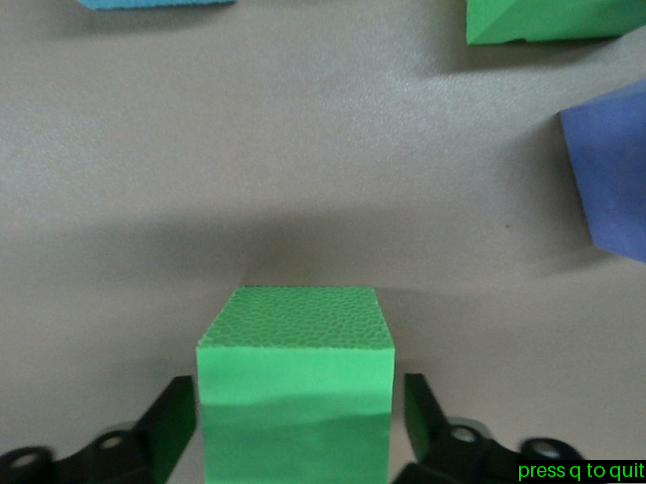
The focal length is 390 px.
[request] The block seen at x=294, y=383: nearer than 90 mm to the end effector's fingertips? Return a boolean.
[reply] True
